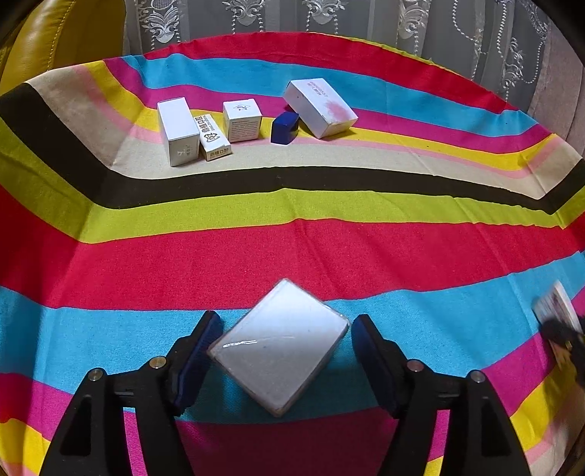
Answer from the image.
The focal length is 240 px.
1. How far from the camera would you say the blue box near (284, 128) is? Answer in a sentence.
The z-distance from the camera to the blue box near (284, 128) is 26.0 cm.
2. How far from the camera would you say the tall white box near (177, 129) is? Answer in a sentence.
The z-distance from the camera to the tall white box near (177, 129) is 20.8 cm.
3. How far from the camera would you say the cube near (242, 119) is? Answer in a sentence.
The z-distance from the camera to the cube near (242, 119) is 24.4 cm.
4. How far from the camera would you say the silver-grey square box near (278, 346) is? Answer in a sentence.
The z-distance from the camera to the silver-grey square box near (278, 346) is 7.7 cm.
5. How far from the camera would you say the spot at pixel (376, 333) is? Answer in a sentence.
The z-distance from the camera to the spot at pixel (376, 333) is 9.3 cm.
6. How far from the camera would you say the pink-marked white box near (321, 106) is? Answer in a sentence.
The z-distance from the camera to the pink-marked white box near (321, 106) is 26.8 cm.
7. Please give distance of the pink-marked white box near (321, 106) from the blue box near (284, 128). Answer in a sentence.
The actual distance between the pink-marked white box near (321, 106) and the blue box near (284, 128) is close to 6.0 cm.
8. Determine whether the striped cloth near (290, 253) is positioned at a distance of less than 20 cm from the camera. True or false?
True.
